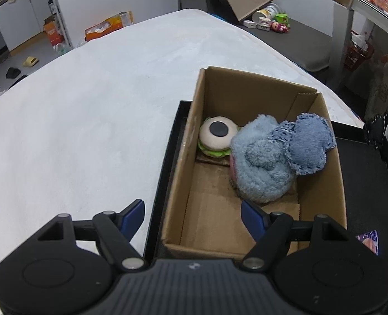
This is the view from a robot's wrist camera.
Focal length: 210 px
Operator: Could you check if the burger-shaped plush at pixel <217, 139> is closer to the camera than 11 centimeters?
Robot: Nope
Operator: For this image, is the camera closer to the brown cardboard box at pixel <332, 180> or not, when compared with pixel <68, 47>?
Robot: Yep
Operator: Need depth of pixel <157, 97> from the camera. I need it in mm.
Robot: Estimated at 349 millimeters.
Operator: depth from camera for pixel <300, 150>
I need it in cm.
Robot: It's about 18.0 centimeters away.
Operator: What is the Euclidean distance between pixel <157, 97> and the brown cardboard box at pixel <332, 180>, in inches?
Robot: It comes to 11.7 inches.
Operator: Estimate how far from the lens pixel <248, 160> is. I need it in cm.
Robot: The depth is 20.7 centimeters.
